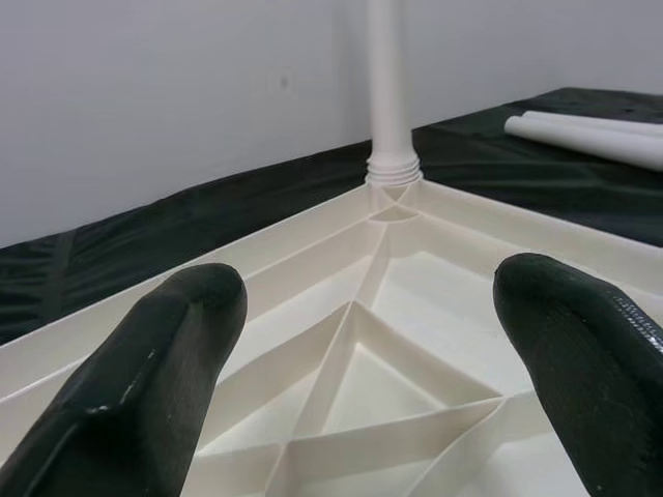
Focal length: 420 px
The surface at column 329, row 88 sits 22.5 inches from the camera.
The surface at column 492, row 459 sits 6.6 inches from the camera.
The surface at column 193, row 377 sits 2.9 inches from the camera.
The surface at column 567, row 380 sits 3.0 inches from the camera.
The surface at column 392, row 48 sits 14.4 inches from the camera.
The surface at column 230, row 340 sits 3.8 inches from the camera.
